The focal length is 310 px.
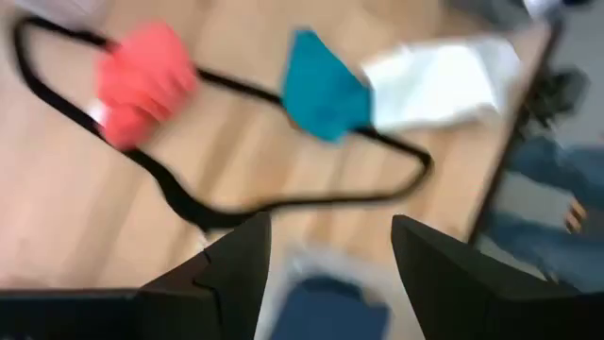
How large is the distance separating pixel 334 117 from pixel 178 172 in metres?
0.171

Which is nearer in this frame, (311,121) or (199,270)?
(199,270)

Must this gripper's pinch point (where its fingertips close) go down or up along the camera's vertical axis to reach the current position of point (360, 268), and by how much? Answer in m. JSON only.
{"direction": "down", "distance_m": 0.094}

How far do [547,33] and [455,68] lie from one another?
151 millimetres

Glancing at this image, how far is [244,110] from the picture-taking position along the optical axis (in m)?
0.323

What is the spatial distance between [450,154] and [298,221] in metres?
0.200

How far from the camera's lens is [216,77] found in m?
0.315

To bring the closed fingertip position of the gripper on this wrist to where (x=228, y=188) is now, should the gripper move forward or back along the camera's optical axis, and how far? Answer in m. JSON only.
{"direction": "forward", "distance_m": 0.217}

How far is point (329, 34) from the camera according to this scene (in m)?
0.333

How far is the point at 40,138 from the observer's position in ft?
0.948

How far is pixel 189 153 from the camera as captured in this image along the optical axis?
1.037 ft

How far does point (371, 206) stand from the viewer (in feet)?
1.166

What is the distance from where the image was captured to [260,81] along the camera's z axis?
12.73 inches

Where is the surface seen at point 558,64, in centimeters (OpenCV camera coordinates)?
(31.8, -13.5, 37.9)

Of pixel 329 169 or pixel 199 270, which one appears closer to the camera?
pixel 199 270

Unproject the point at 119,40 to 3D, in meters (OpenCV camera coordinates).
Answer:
(-0.181, -0.130, 0.296)

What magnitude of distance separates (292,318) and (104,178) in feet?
0.821

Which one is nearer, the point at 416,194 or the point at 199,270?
the point at 199,270

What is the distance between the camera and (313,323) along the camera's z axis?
1.156 ft

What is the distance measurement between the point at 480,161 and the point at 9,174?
1.659 feet

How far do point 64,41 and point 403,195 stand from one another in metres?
0.384

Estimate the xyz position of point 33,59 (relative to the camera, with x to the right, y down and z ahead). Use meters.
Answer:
(-0.254, -0.106, 0.283)

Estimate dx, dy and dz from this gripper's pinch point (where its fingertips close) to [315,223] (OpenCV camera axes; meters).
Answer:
(0.002, 0.038, 0.236)

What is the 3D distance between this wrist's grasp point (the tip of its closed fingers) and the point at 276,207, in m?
0.231

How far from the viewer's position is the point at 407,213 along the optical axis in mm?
364
